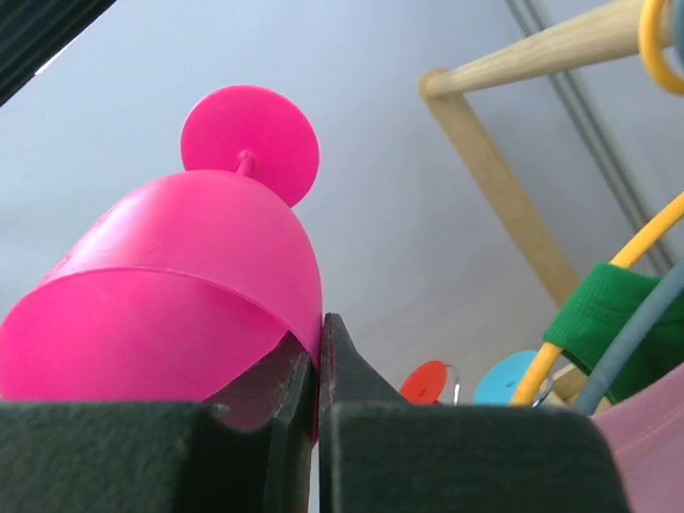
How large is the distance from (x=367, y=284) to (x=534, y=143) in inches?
14.11

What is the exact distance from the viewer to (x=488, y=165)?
25.70 inches

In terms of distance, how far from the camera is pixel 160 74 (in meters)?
0.700

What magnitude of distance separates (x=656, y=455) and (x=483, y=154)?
52.1 centimetres

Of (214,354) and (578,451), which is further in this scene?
(214,354)

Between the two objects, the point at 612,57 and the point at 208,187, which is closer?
the point at 208,187

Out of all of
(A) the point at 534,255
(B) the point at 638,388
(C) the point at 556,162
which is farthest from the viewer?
(C) the point at 556,162

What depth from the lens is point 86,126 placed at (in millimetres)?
716

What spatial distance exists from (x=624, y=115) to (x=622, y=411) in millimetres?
628

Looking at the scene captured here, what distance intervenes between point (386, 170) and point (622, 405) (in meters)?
0.607

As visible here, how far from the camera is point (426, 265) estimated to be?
2.604 ft

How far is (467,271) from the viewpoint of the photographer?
800 mm

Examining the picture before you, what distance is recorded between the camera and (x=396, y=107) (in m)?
0.726

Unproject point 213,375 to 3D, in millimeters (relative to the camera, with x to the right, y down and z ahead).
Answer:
(-44, 41, 158)

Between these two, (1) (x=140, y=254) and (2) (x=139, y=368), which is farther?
(2) (x=139, y=368)

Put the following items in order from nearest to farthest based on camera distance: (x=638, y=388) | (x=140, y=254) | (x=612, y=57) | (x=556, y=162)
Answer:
(x=140, y=254), (x=638, y=388), (x=612, y=57), (x=556, y=162)

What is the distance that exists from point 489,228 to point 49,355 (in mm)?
736

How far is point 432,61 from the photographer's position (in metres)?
0.711

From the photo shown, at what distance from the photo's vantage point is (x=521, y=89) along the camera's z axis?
0.727 meters

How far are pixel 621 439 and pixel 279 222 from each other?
0.517ft

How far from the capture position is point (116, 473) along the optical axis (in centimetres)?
3.0

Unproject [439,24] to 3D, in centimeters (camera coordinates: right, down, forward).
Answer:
(14.8, -35.0, 69.8)

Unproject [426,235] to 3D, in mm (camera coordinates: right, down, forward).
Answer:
(143, -35, 781)
